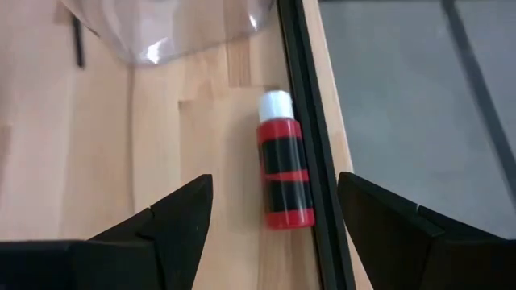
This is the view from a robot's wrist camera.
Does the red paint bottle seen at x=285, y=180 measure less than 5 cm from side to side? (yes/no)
Yes
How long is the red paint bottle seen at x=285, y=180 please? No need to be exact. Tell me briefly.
Around 10 cm, longest side.
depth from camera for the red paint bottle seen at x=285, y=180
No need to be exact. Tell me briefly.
The depth is 18 cm.
